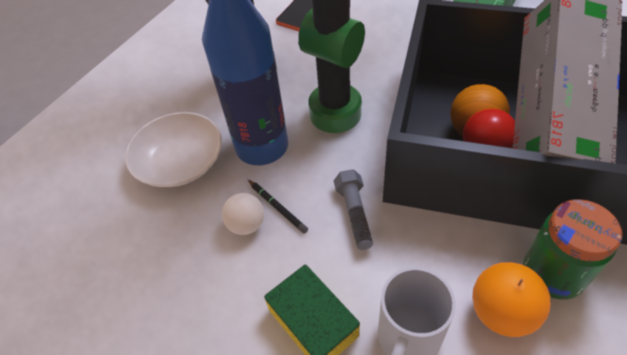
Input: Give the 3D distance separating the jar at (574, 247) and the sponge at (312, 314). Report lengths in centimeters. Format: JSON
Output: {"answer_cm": 25.7}
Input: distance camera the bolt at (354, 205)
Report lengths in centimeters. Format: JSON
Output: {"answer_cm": 58.9}
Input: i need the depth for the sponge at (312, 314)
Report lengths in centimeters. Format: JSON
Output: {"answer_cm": 49.9}
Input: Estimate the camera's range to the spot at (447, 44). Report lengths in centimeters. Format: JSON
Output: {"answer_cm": 70.5}
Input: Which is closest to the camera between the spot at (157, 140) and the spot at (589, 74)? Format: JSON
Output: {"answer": "spot at (589, 74)"}
